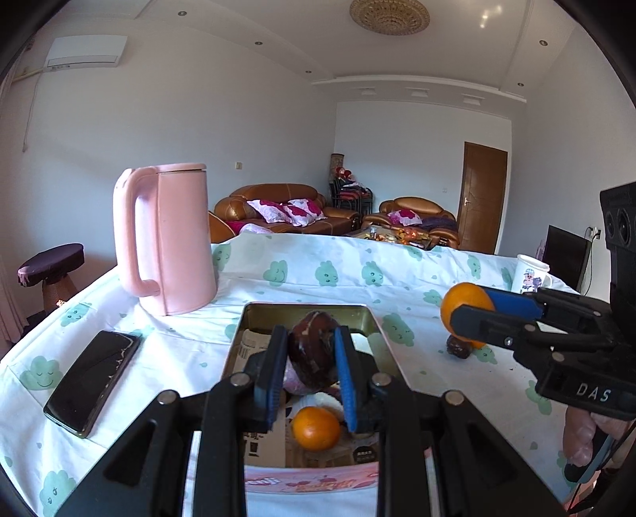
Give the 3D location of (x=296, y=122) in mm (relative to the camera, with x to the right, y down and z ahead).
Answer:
(-240, -2413, 3383)

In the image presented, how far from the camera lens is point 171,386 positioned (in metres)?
0.192

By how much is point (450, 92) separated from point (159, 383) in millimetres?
4551

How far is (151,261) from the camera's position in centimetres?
28.0

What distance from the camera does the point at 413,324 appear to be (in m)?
0.333

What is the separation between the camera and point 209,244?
362mm

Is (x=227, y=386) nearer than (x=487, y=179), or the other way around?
(x=227, y=386)

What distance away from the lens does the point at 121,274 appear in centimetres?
22.5

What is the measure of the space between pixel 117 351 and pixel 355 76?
4449 millimetres

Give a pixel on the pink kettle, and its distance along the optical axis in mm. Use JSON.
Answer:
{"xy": [175, 239], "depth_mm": 293}

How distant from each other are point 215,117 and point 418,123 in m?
3.534

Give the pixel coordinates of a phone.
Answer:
[93, 382]

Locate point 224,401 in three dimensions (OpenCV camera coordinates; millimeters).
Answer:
(-27, 41, 66)

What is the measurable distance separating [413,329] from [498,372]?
143 millimetres

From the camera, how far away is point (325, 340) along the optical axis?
119mm

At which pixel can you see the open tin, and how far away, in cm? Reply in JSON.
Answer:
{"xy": [358, 319], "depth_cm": 29.8}

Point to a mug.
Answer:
(530, 274)

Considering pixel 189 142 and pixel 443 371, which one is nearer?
pixel 443 371

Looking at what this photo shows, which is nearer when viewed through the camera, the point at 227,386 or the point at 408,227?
the point at 227,386

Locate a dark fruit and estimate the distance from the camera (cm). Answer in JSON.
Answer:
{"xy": [457, 348], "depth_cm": 25.2}

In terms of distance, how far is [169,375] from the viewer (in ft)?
0.665

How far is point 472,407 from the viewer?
57mm

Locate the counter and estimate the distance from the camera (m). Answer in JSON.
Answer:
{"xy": [318, 270], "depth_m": 0.470}
